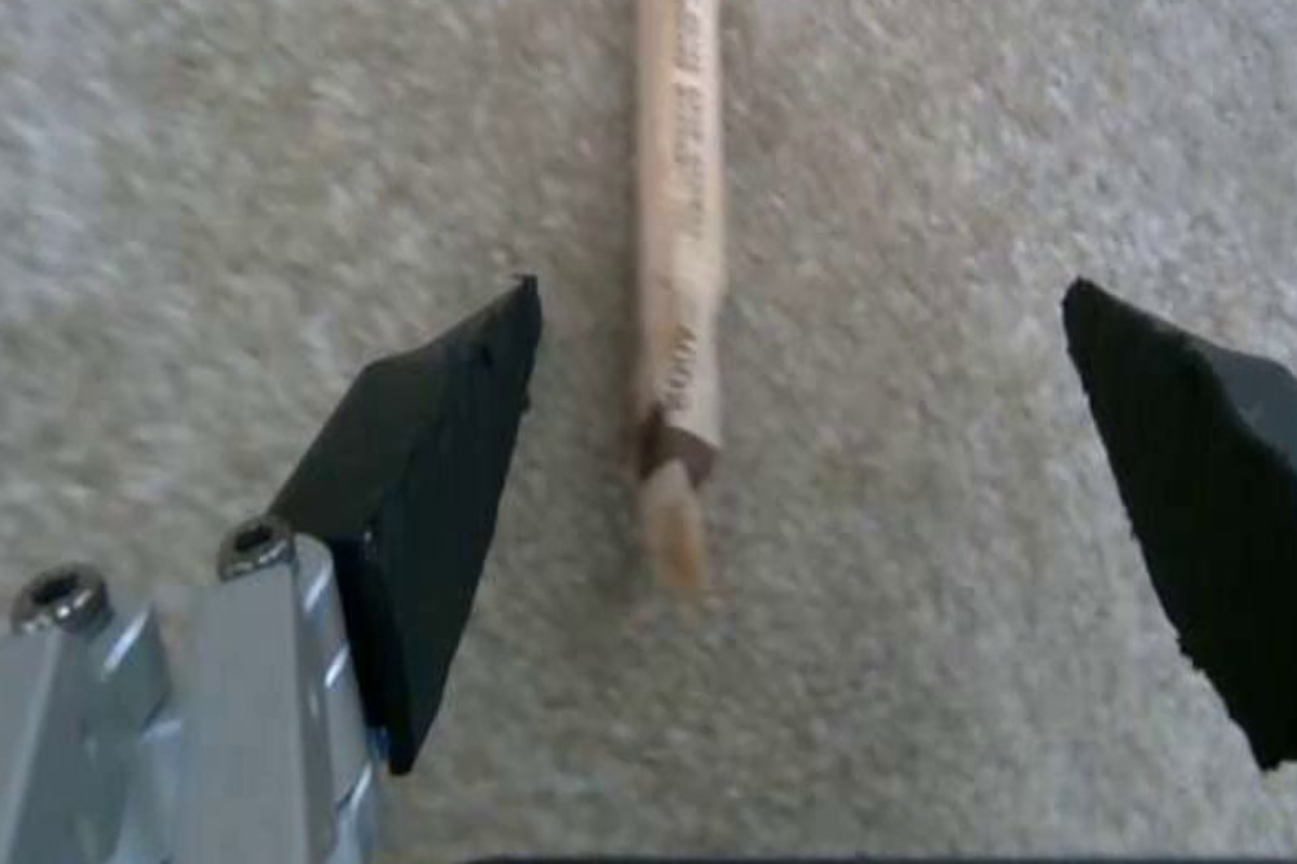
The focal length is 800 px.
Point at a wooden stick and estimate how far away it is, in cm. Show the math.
Location: (679, 154)
Opposite edges: (638, 163), (721, 163)
Apparent size = 721 - 638 = 83 px
Physical size: about 1.4 cm
Depth = focal length * physical size / apparent size = 800 * 1.4 / 83 = 13.5 cm
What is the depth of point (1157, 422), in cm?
10.9
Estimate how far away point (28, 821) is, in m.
0.06
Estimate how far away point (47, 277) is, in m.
0.11
